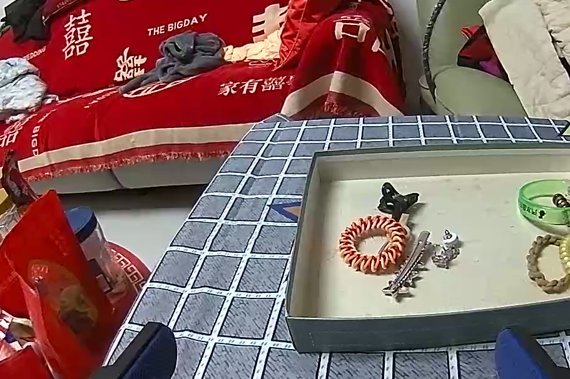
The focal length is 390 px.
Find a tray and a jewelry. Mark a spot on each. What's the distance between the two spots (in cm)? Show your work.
Tray: pixel (346, 178), depth ≈ 39.4 cm
Jewelry: pixel (370, 226), depth ≈ 31.0 cm
Gap in the image plane ≈ 4.9 cm
Depth gap = 39.4 - 31.0 = 8.4 cm
Distance = √(gap in the image plane² + depth gap²) = √(4.9² + 8.4²) = 9.7 cm
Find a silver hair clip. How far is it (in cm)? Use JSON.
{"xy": [409, 271], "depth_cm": 27.0}
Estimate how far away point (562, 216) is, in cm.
27.9
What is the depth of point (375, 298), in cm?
26.2
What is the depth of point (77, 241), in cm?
45.9
